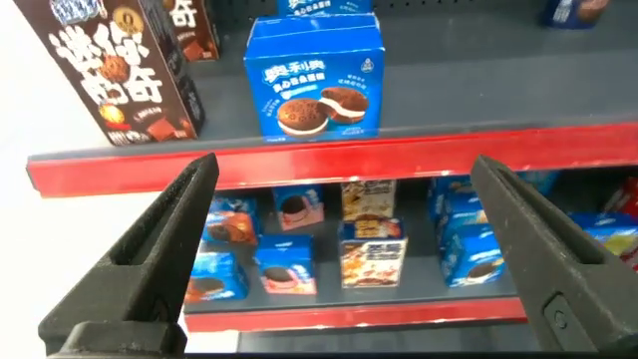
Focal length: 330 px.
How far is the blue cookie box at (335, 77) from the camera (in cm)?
27.8
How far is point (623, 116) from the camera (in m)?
0.31
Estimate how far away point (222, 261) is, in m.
0.60
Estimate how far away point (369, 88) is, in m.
0.28
